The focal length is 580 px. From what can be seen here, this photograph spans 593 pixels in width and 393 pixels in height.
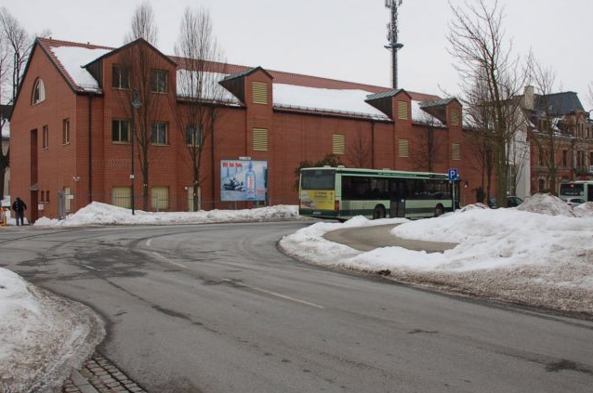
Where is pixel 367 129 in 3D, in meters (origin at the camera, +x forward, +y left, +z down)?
(49.79, -6.16, -5.80)

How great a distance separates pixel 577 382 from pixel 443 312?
3.42 m

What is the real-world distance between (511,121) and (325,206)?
10.5 m

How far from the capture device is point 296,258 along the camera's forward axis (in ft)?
55.0

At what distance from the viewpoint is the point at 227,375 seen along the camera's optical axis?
5639 mm

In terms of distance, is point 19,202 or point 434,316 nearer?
point 434,316

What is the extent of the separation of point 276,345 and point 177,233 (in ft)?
63.3

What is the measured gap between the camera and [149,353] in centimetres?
651

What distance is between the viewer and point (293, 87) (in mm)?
50813

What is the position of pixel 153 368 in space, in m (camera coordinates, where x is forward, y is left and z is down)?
(5.95, 1.46, 1.76)

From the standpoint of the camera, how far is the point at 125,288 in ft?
36.4

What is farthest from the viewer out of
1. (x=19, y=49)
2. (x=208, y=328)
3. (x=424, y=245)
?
(x=19, y=49)

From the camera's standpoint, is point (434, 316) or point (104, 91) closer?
point (434, 316)

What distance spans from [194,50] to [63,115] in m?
9.54

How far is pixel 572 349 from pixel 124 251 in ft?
46.2

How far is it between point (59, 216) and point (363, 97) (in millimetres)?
30333

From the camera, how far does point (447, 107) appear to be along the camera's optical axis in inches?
2203

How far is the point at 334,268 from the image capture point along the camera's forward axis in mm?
14707

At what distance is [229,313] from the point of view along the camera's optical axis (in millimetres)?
8662

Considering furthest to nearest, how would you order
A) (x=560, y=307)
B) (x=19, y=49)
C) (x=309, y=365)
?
1. (x=19, y=49)
2. (x=560, y=307)
3. (x=309, y=365)

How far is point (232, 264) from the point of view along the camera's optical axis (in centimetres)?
1494

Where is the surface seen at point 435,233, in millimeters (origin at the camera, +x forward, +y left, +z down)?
(19750, -4769, 1275)
